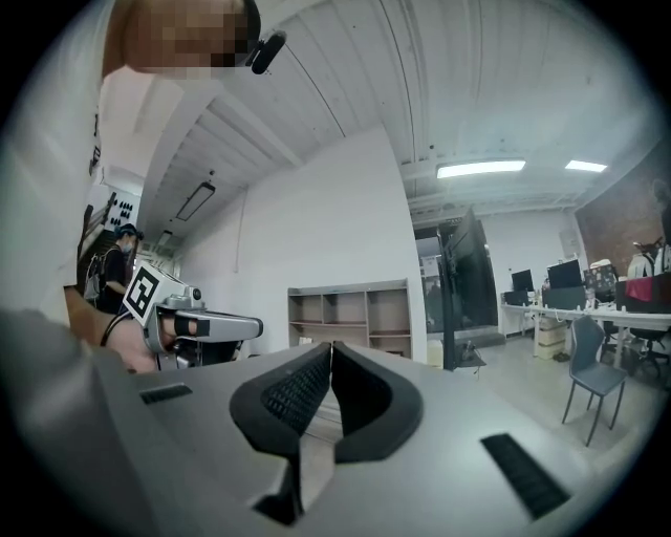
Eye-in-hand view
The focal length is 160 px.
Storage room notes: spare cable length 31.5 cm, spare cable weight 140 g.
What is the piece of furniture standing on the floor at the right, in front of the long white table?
A grey chair with thin legs
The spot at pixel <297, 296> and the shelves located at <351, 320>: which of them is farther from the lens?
the spot at pixel <297, 296>
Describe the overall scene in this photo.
This is a wide, fisheye view of an indoor workspace with white walls and a white ceiling, seen from behind a dark gripper. A person stands close by on the left, and another person in a cap is further back. On the right there are desks with monitors and an empty chair.
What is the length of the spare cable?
The spare cable is 31.5 cm long.
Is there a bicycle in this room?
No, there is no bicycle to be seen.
